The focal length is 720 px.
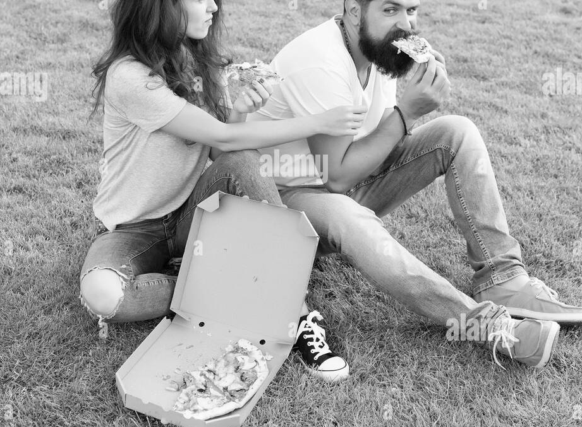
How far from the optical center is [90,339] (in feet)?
11.0

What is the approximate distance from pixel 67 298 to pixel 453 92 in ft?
12.5

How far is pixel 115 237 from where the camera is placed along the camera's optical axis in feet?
11.1

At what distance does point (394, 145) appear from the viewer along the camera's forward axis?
11.3ft

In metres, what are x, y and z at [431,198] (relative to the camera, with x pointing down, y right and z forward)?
(-0.09, 0.89, 4.53)

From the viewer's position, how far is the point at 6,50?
259 inches

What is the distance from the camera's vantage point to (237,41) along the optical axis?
694cm

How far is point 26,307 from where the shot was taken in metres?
3.52

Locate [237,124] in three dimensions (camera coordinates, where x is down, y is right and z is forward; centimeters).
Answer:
(-40, -24, 324)

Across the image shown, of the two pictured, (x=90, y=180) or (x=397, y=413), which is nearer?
(x=397, y=413)

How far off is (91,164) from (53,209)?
593 mm

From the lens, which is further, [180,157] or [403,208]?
[403,208]

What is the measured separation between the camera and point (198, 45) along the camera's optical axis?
3460mm

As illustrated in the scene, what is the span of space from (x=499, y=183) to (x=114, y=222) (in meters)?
2.58

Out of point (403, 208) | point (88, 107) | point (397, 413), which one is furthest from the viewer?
point (88, 107)

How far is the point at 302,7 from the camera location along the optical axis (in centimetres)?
792

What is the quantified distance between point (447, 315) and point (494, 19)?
5337mm

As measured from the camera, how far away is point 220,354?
320 cm

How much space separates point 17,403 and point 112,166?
44.9 inches

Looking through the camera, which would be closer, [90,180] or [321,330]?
[321,330]

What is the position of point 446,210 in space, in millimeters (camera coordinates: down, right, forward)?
(-20, 957, 4423)

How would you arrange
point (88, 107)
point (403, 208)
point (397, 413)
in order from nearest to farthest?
1. point (397, 413)
2. point (403, 208)
3. point (88, 107)

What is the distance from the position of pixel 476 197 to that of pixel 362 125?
656 mm
